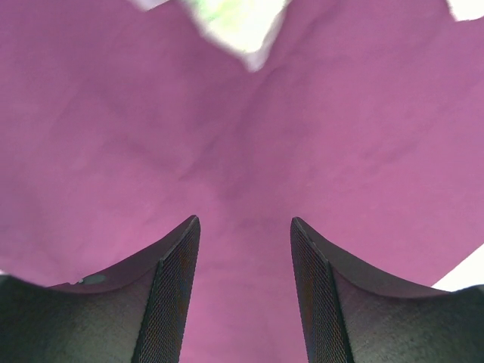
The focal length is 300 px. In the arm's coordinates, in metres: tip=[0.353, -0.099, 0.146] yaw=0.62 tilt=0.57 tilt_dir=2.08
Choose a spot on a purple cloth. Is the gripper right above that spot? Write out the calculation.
Purple cloth: pixel (137, 128)
Spot straight below the gripper: (236, 164)
Offset right in the image ≈ -0.086 m
Offset up in the image ≈ 0.034 m
Image right, in the arm's axes = (cos(yaw), sin(yaw)) = (cos(0.62), sin(0.62)) = (0.814, 0.581)
Image up, in the arm's axes = (-sin(yaw), cos(yaw)) = (-0.581, 0.814)
Move = offset right · image right + offset up · image up = -0.086 · (0.814, 0.581) + 0.034 · (-0.581, 0.814) = (-0.090, -0.022) m
New position = tip + move = (0.353, -0.099) + (-0.090, -0.022) = (0.263, -0.121) m
Distance to move = √((-0.090)² + (-0.022)²) = 0.093 m
Lined up (within 0.02 m)? 0.093 ≥ 0.02, so no
